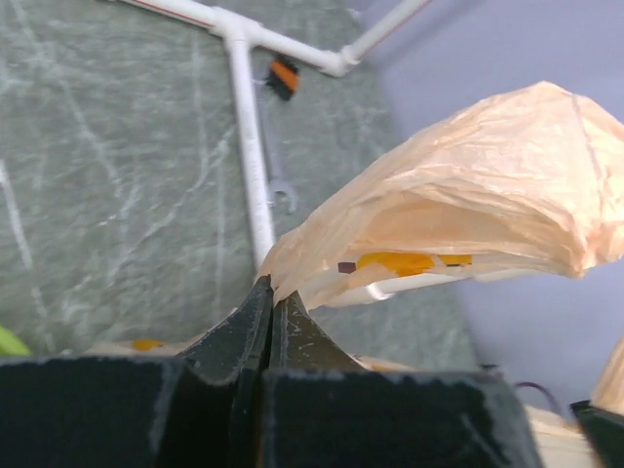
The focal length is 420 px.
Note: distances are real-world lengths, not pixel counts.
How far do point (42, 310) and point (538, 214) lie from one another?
37.8 centimetres

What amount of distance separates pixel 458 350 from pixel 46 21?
0.713m

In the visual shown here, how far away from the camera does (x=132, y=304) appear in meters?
0.389

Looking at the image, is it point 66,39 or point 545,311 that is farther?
point 545,311

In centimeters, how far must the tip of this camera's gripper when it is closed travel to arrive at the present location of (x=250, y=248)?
34.9

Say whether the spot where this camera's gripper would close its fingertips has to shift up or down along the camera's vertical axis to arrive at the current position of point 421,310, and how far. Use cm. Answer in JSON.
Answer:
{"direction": "down", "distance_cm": 10.2}

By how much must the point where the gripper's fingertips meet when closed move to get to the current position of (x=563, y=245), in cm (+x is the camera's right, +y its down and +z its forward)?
(6.6, -1.6, -5.6)

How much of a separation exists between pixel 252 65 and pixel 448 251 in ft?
1.745

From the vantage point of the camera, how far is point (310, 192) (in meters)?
0.582

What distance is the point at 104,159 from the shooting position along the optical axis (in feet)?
1.348

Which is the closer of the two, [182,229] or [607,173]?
[607,173]

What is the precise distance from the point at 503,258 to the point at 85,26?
1.624 feet

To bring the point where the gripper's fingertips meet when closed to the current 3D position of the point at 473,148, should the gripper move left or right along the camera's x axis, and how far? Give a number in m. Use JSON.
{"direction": "right", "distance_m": 0.049}

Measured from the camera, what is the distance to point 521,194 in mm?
92

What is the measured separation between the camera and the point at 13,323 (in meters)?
0.326

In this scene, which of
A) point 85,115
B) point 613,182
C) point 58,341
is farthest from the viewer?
point 85,115

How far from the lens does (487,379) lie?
0.034m

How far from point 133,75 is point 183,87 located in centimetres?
6.0

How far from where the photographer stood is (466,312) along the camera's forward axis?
77.1cm

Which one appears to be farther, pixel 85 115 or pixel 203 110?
pixel 203 110

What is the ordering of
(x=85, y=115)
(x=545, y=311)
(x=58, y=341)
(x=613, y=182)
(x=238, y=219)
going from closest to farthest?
(x=613, y=182) < (x=58, y=341) < (x=85, y=115) < (x=238, y=219) < (x=545, y=311)

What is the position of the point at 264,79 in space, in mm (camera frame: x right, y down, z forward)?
(-66, -213, 579)

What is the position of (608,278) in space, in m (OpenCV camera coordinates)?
(0.426, 0.064, 0.615)

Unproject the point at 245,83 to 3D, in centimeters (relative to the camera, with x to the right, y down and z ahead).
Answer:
(-8.4, -18.8, 52.4)

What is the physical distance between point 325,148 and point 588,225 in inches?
21.71

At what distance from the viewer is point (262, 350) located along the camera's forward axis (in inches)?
3.38

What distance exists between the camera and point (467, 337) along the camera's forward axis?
72.8cm
